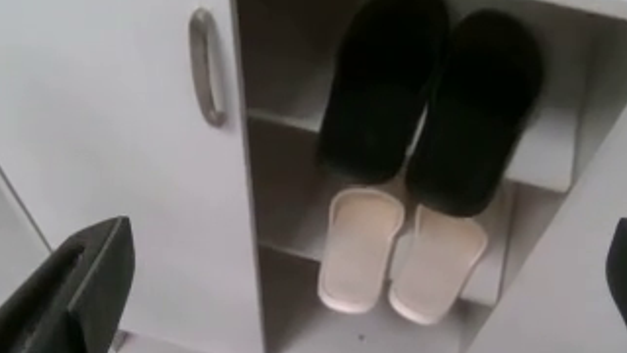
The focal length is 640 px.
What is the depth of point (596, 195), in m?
0.502
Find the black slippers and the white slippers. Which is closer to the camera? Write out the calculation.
Black slippers: at (424, 87), depth ≈ 62.4 cm
White slippers: at (359, 253), depth ≈ 80.7 cm
Depths: 62.4 < 80.7
Closer to the camera: black slippers
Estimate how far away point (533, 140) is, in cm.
62.4
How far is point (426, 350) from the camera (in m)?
1.014
